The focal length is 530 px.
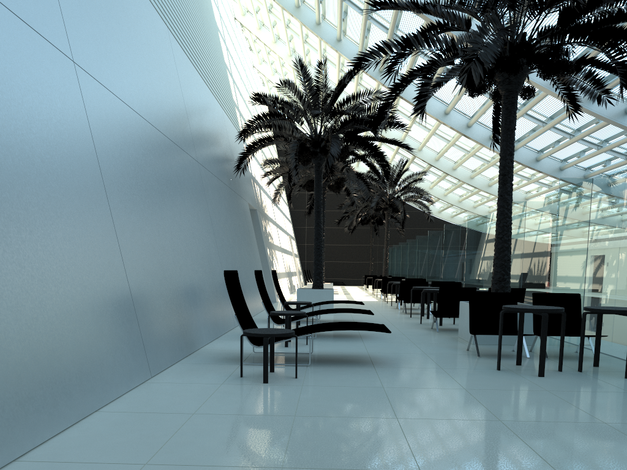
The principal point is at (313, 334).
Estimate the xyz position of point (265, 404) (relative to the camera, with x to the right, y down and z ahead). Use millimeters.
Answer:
(-419, 615, 4652)

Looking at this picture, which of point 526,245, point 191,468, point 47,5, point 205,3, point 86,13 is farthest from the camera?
point 205,3

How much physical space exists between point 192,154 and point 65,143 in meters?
5.45

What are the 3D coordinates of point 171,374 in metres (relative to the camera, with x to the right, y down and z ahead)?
(-1.57, 0.45, 5.89)

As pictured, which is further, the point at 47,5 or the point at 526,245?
the point at 526,245

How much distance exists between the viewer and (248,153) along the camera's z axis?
46.2 ft

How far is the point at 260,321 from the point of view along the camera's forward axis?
39.2ft

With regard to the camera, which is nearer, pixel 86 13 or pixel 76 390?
pixel 76 390

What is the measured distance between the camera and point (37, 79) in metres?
4.50

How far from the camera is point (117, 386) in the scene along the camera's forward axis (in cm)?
484

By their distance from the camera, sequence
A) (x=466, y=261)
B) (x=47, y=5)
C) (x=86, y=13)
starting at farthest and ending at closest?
1. (x=466, y=261)
2. (x=86, y=13)
3. (x=47, y=5)

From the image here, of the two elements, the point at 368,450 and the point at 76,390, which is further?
the point at 76,390

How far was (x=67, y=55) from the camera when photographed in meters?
5.22

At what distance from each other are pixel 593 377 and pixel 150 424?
4890mm

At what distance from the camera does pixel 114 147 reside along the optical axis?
5997mm

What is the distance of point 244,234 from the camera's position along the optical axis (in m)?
14.4

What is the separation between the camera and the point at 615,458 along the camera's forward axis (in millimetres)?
3431

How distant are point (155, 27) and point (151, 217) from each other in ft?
14.4

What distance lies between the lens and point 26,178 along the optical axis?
13.1 ft

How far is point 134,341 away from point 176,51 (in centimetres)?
758

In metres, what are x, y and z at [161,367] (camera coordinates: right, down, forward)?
(-1.72, 0.38, 6.07)

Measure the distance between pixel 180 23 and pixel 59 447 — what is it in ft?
35.7

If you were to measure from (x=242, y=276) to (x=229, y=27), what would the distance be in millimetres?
14548
